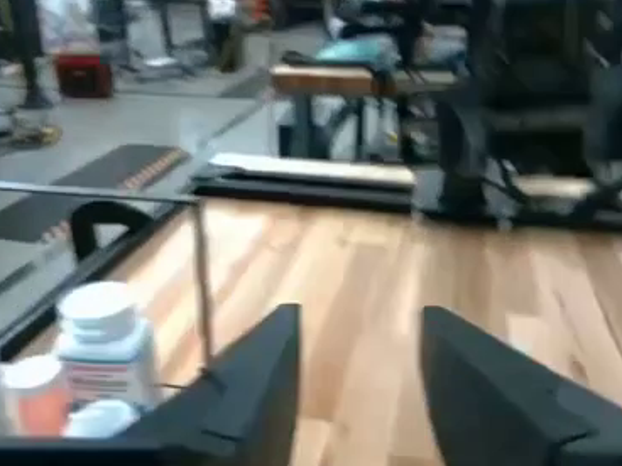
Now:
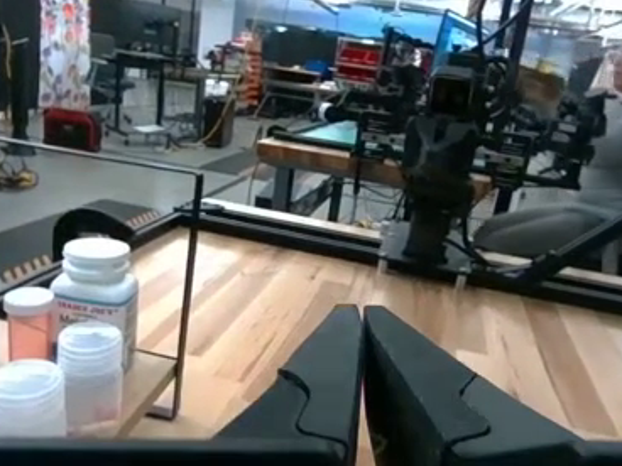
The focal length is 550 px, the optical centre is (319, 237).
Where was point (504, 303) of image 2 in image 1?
[554, 243]
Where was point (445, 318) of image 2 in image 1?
[491, 274]
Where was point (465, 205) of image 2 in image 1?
[500, 141]
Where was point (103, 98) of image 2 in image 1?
[110, 36]
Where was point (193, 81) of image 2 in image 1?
[197, 3]
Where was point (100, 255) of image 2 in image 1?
[102, 314]
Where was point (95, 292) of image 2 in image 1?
[103, 351]
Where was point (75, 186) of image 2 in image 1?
[97, 135]
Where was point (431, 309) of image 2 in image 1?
[475, 265]
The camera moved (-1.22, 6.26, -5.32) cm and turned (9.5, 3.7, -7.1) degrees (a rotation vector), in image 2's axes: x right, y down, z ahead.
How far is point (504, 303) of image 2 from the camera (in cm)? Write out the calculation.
In image 1: (554, 243)
Lens distortion: small
Corrected for the turn = (554, 243) rotated by (-9.5, -3.7, 7.1) degrees = (509, 361)
Shift in y = 361 - 303 = 58 px
Pixels from centre = 361 - 237 = 124 px
Depth = (focal length · move down - pixels from centre · move ahead) / shift = (550 · 6.26 - 124 · (-5.32)) / 58 = (3443 - (-659.68)) / 58 = 4102.68 / 58 = 70.7 cm
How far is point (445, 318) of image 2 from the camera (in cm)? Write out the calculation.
In image 1: (491, 274)
Lens distortion: small
Corrected for the turn = (491, 274) rotated by (-9.5, -3.7, 7.1) degrees = (445, 385)
Shift in y = 385 - 318 = 67 px
Pixels from centre = 385 - 237 = 148 px
Depth = (focal length · move down - pixels from centre · move ahead) / shift = (550 · 6.26 - 148 · (-5.32)) / 67 = (3443 - (-787.36)) / 67 = 4230.36 / 67 = 63.1 cm
